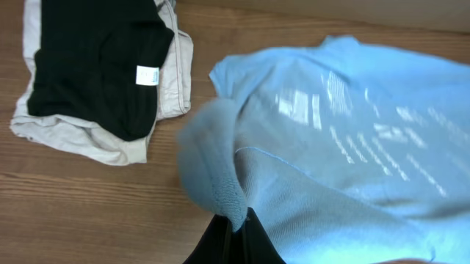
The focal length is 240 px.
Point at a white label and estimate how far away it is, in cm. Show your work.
Location: (147, 73)
Edges: (137, 75), (159, 76)
Size in the image = √((159 − 137)² + (76 − 75)²) = 22 px
Actual size ≈ 3.0 cm
Distance from the camera = focal length × actual size ÷ size in the image = 240 × 3.0 ÷ 22 = 32.7 cm
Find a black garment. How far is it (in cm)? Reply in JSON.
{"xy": [106, 36], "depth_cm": 34.2}
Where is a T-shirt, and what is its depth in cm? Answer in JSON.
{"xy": [325, 144], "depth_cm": 43.0}
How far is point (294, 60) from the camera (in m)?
0.467
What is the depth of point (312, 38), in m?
0.501
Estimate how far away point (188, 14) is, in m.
0.493
